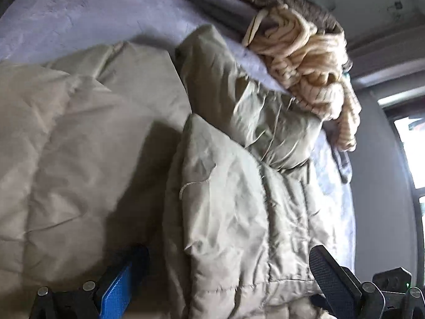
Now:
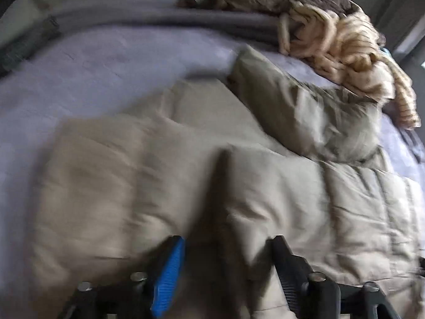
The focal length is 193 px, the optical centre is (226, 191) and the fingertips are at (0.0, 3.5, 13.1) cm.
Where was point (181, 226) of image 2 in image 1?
[93, 210]
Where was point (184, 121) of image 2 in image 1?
[112, 87]
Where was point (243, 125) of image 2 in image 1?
[175, 105]
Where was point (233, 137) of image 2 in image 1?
[159, 116]
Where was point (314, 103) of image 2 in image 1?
[256, 100]
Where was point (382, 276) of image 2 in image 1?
[296, 277]
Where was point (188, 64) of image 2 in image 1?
[144, 27]
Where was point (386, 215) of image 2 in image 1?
[306, 223]
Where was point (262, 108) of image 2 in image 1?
[200, 92]
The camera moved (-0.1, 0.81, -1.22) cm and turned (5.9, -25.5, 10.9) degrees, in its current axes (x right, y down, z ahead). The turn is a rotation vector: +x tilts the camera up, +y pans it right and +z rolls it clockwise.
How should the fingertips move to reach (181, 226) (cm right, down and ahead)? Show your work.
Same point in image 1: (93, 210)
Lens distortion: too large to triangulate
Depth by eye ~ 11.8 cm
Right of the camera ~ -2.9 cm
Down from the camera ~ 2.2 cm
From the fingertips = (right, down, depth) - fingertips = (-2.9, 2.2, 11.8) - (0.0, 3.5, 13.1) = (-2.9, -1.3, -1.3) cm
Is that point where the fingertips would close? maybe
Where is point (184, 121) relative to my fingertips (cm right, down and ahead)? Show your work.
Same point in image 1: (112, 87)
Lens distortion: too large to triangulate
Depth by eye ~ 14.3 cm
Right of the camera ~ -3.3 cm
Down from the camera ~ -5.5 cm
From the fingertips = (right, down, depth) - fingertips = (-3.3, -5.5, 14.3) - (0.0, 3.5, 13.1) = (-3.3, -9.0, 1.2) cm
Is that point where the fingertips would close? no
